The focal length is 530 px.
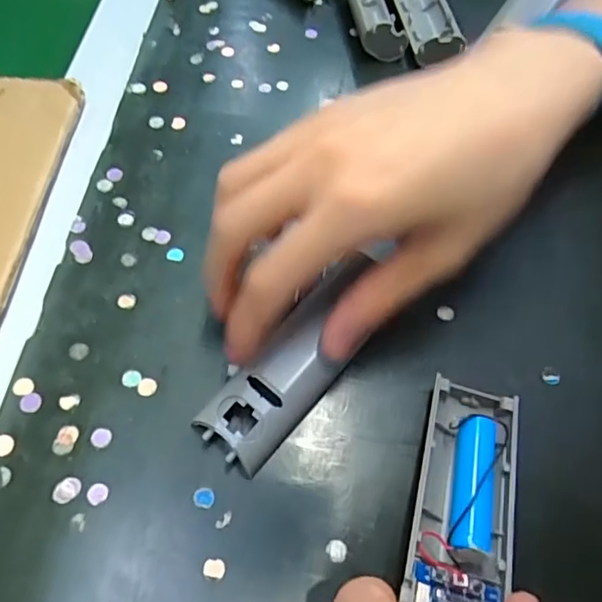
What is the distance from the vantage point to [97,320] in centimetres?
24.1

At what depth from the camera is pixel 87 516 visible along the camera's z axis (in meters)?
0.20

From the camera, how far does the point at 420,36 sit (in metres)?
0.34

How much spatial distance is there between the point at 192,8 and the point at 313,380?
0.27m

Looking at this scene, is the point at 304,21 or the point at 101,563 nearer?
the point at 101,563

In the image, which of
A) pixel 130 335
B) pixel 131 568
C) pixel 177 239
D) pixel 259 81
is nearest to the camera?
pixel 131 568

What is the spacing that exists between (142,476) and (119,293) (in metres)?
0.09

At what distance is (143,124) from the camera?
0.30 m

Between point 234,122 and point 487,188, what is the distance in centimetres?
16.7

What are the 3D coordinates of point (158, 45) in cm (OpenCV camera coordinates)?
(-9.1, -16.3, 32.8)

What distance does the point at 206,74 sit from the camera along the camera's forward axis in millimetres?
319

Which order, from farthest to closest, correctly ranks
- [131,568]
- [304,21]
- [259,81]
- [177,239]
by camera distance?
[304,21], [259,81], [177,239], [131,568]

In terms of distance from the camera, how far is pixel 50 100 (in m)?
0.29

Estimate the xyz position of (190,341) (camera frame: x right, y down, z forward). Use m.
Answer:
(-0.050, 0.018, 0.237)

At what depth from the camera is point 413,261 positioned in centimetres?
19.5

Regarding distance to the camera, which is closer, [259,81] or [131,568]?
[131,568]

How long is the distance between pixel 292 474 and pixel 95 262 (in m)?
0.14

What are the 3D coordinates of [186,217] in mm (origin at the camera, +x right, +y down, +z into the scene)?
(-60, -43, 270)

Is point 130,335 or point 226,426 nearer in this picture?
point 226,426

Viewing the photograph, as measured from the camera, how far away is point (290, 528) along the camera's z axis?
207 millimetres

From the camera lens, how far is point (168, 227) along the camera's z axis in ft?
0.87

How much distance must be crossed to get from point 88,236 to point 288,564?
17.7 centimetres

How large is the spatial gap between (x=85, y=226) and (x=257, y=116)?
4.63 inches
